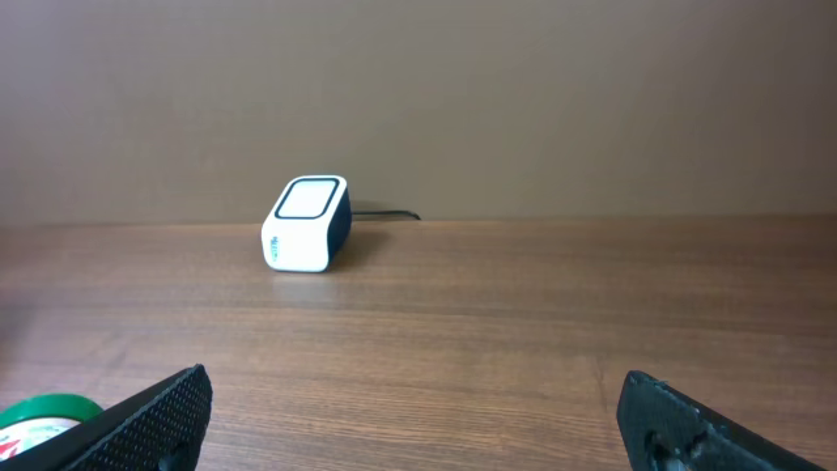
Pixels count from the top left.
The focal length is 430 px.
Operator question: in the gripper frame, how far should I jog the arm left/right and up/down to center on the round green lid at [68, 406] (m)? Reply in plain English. The alignment correction needed for the round green lid at [68, 406] in the gripper's frame is 0.224 m left and 0.142 m down.
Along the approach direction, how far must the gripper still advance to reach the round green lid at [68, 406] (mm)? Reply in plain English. Moving straight along its axis, the tool tip reaches the level of the round green lid at [68, 406] after 127 mm.
